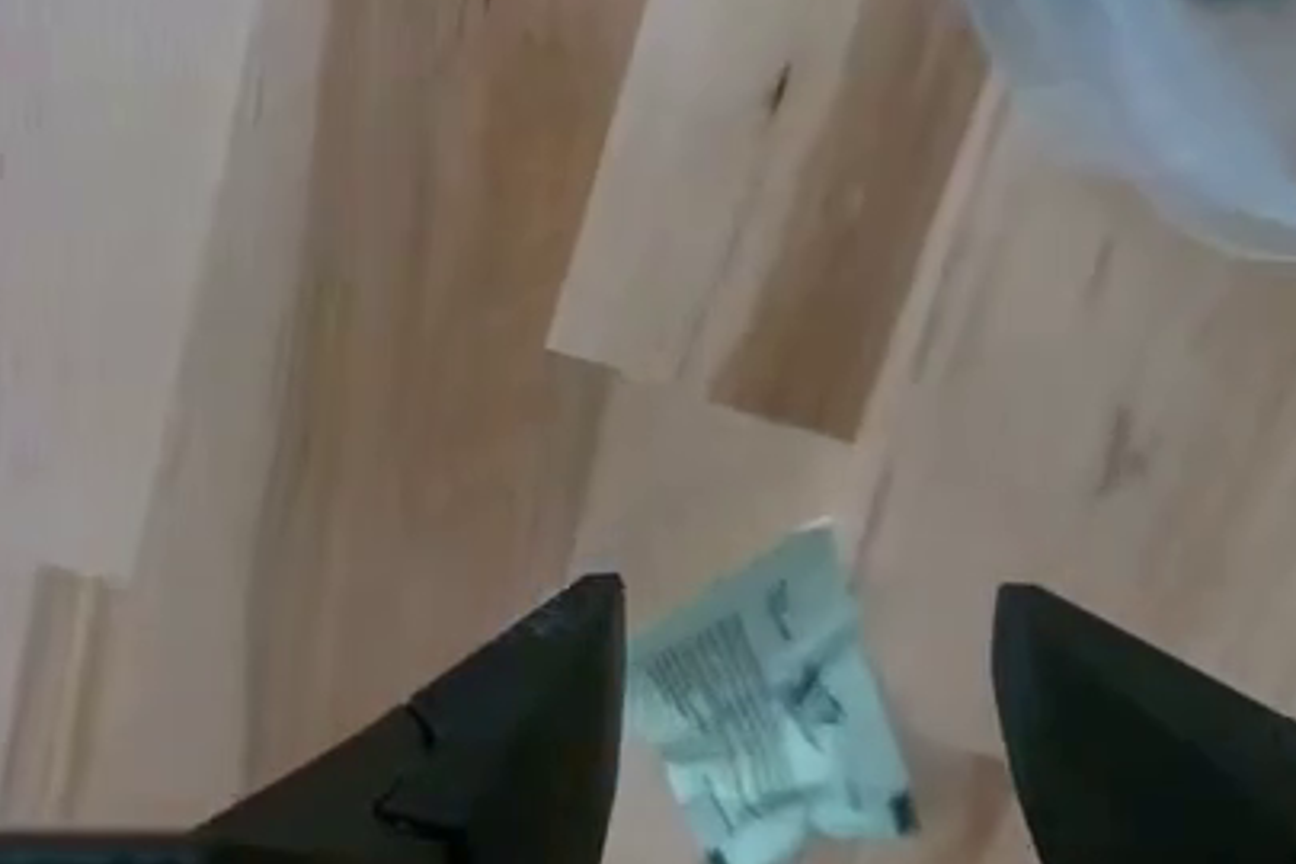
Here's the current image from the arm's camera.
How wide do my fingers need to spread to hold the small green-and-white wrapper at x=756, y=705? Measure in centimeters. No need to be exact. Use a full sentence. The span of the small green-and-white wrapper at x=756, y=705 from edge to edge is 3 centimeters.
